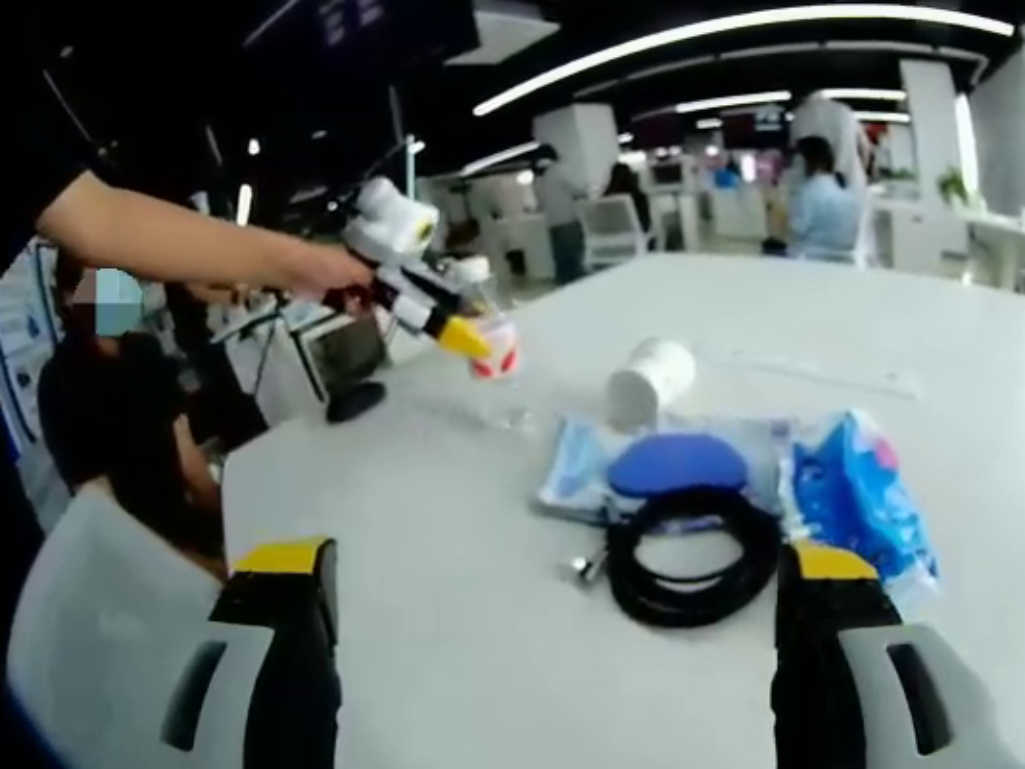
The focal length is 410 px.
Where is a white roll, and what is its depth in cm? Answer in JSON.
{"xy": [651, 380], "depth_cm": 33.0}
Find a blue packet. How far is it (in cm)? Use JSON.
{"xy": [849, 495], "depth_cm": 18.8}
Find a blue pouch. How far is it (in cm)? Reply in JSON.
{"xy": [676, 465], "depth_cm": 30.1}
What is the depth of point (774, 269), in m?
0.802
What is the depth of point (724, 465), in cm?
28.7
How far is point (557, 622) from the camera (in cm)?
20.7
